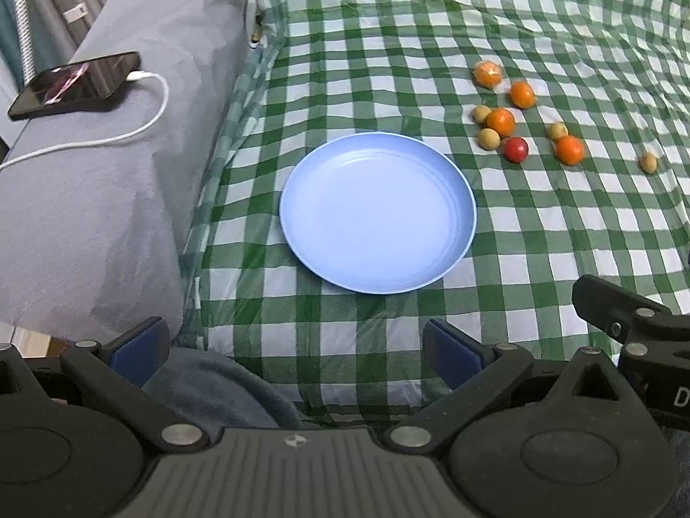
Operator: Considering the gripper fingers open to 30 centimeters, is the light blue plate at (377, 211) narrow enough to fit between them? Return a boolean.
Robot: true
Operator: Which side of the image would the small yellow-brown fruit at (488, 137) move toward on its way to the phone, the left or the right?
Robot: left
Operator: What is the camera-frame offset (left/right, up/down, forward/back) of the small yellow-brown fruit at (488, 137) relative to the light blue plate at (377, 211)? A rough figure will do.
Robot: right 15 centimeters, up 9 centimeters and forward 3 centimeters
